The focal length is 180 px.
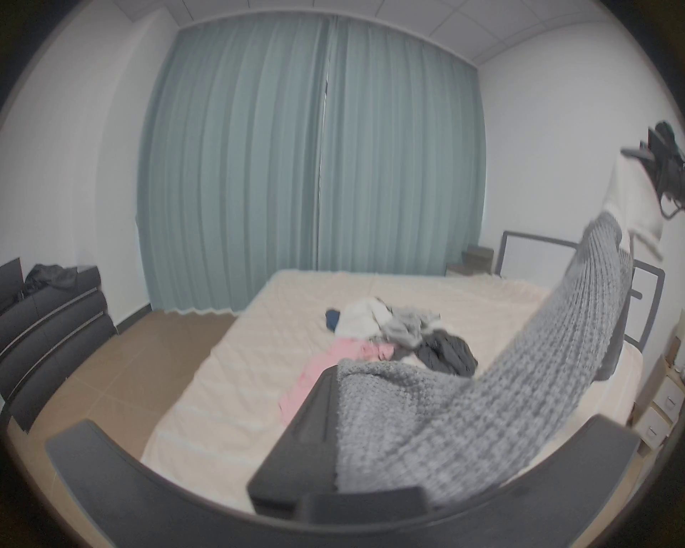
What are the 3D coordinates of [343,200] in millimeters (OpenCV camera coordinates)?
(13, -552, 1343)

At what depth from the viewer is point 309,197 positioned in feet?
4.20

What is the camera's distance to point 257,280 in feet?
4.62

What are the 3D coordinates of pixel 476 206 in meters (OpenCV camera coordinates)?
(1.432, -0.711, 1.616)

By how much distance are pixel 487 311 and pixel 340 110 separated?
5.446ft

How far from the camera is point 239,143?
108.8 centimetres

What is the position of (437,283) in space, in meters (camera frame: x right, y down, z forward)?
(0.659, 0.070, 1.173)

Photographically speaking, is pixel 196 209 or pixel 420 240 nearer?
pixel 196 209

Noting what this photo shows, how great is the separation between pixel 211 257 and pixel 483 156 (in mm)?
2815

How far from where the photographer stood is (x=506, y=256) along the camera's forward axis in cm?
136.9

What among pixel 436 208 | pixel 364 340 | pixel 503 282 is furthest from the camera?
pixel 436 208

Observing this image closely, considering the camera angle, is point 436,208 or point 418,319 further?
point 436,208

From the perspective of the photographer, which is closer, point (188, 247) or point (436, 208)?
point (188, 247)

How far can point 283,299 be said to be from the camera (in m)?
0.81

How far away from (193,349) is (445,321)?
1427mm

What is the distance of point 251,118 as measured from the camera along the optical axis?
3.425 ft

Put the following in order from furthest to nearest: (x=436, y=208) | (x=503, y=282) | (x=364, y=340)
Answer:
(x=436, y=208) > (x=503, y=282) > (x=364, y=340)

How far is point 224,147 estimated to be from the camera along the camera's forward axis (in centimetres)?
107.3

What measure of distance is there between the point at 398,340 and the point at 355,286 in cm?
58.6

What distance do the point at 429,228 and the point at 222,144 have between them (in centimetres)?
184.8

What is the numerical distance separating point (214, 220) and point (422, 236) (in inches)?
68.47

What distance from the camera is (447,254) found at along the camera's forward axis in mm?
1708

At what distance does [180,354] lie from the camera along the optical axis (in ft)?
2.84
